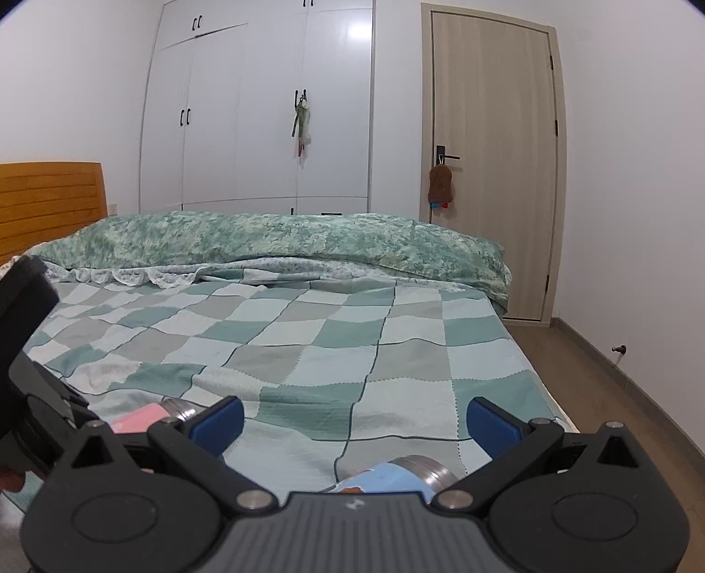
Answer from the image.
Q1. I'm trying to figure out if point (340, 446) or point (269, 354) is closer to the camera. Which? Use a full sentence.
A1. Of point (340, 446) and point (269, 354), nearest the camera position is point (340, 446).

Q2. I'm trying to figure out if point (227, 257) or point (538, 362) is closer to the camera. Which? Use a full sentence.
A2. Of point (227, 257) and point (538, 362), nearest the camera position is point (227, 257).

Q3. I'm trying to figure out if point (70, 290) or point (175, 513) is closer to the camera. Which? Use a full sentence.
A3. Of point (70, 290) and point (175, 513), nearest the camera position is point (175, 513).

Q4. Does point (187, 208) fall at a range of less than 300cm from the camera?
A4. Yes

Q5. Distance between point (175, 513) and point (340, 446) please
Give it in cm. Use a full sentence.
A5. Going straight from point (175, 513) to point (340, 446) covers 24cm.

